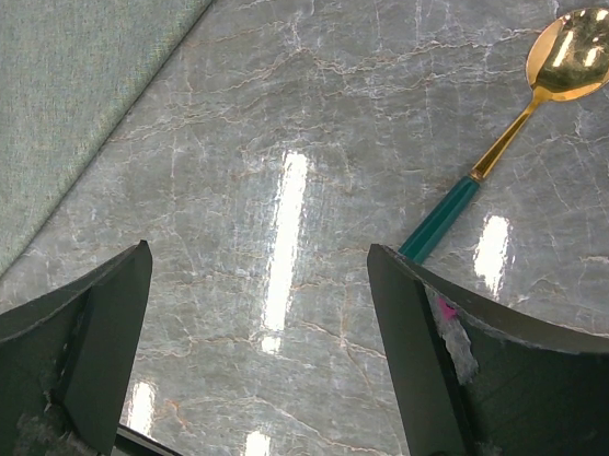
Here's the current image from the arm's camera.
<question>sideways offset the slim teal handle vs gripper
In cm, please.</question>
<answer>right: 9.8 cm</answer>
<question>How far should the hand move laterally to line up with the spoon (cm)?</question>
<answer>right: 15.3 cm</answer>
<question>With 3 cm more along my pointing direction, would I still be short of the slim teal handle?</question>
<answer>yes</answer>
